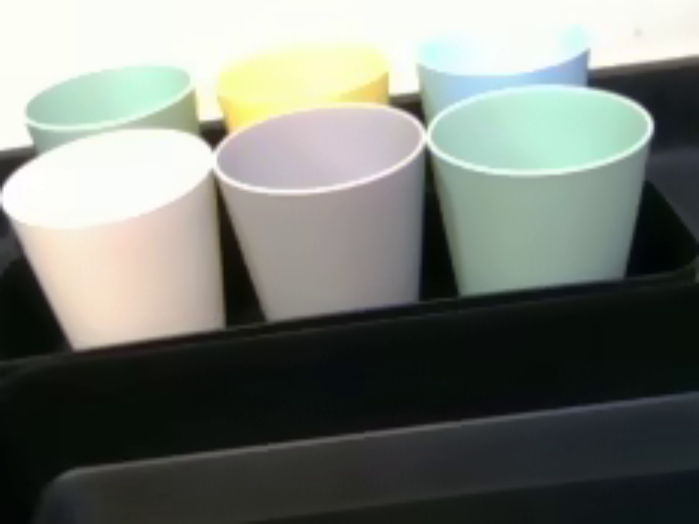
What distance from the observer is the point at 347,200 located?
33.1cm

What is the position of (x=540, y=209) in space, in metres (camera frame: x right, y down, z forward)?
(0.066, -0.018, 0.338)

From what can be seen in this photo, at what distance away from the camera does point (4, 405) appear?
1.048 ft

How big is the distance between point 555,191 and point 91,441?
18.3 cm

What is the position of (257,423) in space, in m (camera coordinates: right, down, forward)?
(-0.032, 0.057, 0.343)

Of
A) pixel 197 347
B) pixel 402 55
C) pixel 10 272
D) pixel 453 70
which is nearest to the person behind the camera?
pixel 197 347

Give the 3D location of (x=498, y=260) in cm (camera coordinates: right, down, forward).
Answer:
(5.3, 0.0, 35.1)

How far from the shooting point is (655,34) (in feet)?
1.70

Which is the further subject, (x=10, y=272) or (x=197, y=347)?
(x=10, y=272)

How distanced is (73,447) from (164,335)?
5.3 cm

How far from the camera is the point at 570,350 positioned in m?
0.34

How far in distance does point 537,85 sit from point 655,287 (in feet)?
0.35

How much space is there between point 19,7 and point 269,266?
9.35 inches

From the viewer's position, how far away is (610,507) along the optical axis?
0.26 metres

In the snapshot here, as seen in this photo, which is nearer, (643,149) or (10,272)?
(643,149)

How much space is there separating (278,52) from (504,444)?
0.23 m

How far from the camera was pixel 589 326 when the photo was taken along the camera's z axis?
13.07 inches

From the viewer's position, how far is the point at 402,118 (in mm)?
371

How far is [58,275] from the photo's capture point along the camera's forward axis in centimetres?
34.2

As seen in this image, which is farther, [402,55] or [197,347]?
[402,55]

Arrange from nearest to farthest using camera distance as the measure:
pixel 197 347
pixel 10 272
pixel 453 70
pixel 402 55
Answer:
pixel 197 347
pixel 10 272
pixel 453 70
pixel 402 55

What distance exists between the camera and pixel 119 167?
38.3cm

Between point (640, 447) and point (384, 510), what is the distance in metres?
0.12
